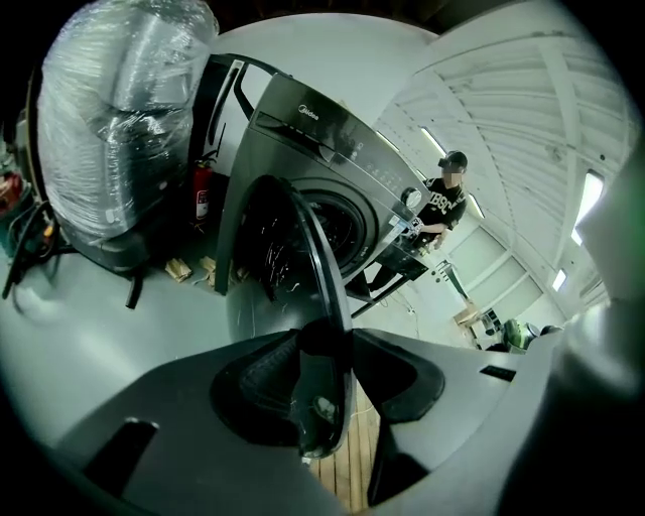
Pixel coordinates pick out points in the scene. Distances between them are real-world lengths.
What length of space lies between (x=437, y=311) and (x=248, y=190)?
3.559 m

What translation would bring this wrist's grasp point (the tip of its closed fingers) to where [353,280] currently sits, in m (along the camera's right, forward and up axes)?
(0.232, 1.116, -0.143)

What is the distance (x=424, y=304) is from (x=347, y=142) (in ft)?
9.969

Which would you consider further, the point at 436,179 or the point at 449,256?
the point at 449,256

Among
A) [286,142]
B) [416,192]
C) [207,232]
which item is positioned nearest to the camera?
[286,142]

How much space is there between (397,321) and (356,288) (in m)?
1.032

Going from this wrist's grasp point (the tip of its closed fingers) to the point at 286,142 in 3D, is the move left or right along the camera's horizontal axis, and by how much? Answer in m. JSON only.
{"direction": "left", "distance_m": 0.088}

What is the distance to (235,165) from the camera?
29.1 cm

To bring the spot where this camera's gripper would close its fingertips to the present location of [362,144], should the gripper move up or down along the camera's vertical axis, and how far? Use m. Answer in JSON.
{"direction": "up", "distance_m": 0.315}

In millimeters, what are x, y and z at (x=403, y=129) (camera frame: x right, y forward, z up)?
(2105, 3048, 3375)

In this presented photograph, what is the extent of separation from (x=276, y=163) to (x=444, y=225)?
1.329m

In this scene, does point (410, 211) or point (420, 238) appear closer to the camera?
point (410, 211)

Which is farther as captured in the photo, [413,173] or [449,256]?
[449,256]

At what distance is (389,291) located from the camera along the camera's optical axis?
110.1cm

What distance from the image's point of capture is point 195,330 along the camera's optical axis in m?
0.495

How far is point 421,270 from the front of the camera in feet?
2.974

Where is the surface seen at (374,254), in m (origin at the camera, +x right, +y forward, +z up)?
(0.207, 0.608, 0.010)

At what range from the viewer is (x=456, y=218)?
0.991 meters

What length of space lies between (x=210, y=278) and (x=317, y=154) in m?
0.744

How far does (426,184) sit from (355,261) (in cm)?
115.9

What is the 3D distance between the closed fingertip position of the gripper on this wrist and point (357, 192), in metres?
0.372

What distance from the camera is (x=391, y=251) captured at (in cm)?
81.2

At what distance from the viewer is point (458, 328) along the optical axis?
9.098 ft

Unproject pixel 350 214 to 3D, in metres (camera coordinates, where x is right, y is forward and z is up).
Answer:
(0.081, 0.456, 0.132)

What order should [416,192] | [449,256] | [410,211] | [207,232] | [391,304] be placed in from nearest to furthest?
[416,192] → [410,211] → [207,232] → [391,304] → [449,256]

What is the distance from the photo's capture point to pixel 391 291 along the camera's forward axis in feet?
3.598

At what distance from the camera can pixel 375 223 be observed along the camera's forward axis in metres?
0.486
